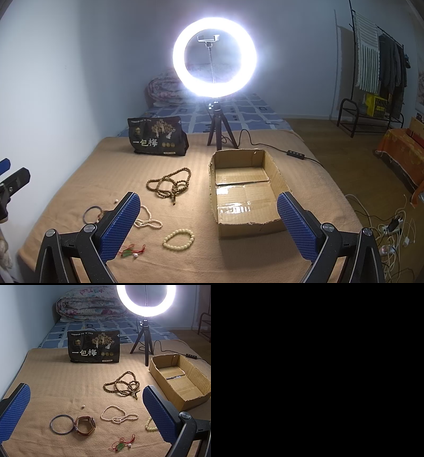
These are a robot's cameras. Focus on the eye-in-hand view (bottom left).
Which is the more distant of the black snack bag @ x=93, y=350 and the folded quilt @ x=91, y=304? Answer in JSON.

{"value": "folded quilt"}

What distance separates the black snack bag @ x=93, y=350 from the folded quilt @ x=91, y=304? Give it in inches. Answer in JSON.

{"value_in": 30.9}

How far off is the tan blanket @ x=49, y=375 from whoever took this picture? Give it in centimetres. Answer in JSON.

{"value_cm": 54.4}

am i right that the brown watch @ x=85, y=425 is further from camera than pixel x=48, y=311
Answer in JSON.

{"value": false}

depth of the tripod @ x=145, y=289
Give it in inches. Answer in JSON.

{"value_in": 18.8}

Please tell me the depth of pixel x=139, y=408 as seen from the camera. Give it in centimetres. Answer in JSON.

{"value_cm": 41.5}

